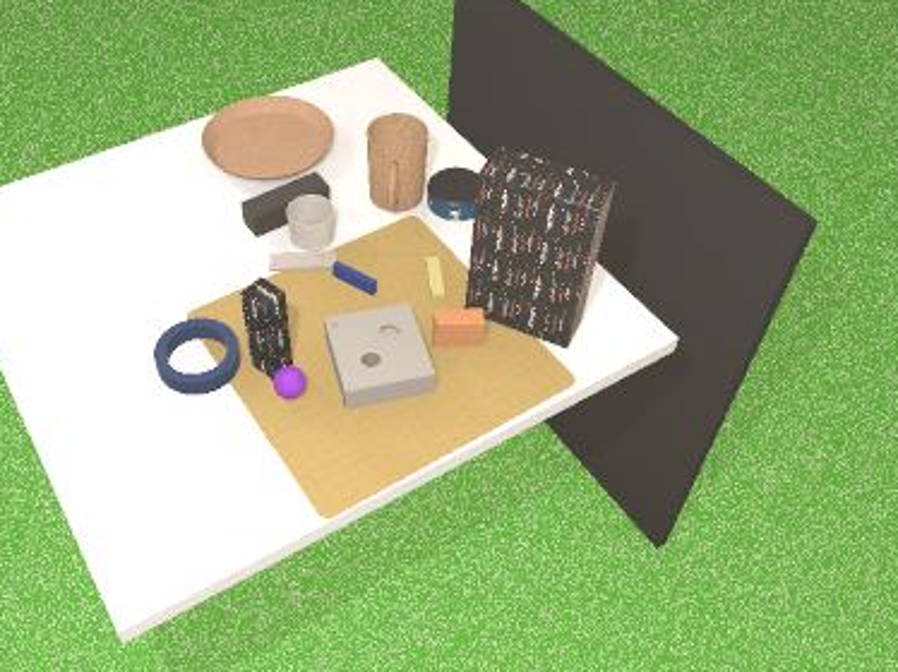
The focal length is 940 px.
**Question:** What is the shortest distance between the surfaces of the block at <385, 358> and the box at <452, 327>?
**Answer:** ~19 mm

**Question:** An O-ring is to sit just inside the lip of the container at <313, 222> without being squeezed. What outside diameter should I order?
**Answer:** ~61 mm

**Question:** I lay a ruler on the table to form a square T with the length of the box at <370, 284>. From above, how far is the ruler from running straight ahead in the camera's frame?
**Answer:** ~32 deg

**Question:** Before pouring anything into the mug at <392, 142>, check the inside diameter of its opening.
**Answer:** ~80 mm

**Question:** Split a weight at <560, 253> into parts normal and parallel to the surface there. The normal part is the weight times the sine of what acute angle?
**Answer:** ~0 deg

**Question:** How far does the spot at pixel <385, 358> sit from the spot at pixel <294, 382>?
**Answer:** ~112 mm

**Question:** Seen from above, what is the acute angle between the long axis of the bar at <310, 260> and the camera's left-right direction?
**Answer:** ~7 deg

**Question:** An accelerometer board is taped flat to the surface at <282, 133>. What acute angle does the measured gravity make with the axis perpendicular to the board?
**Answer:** ~0 deg

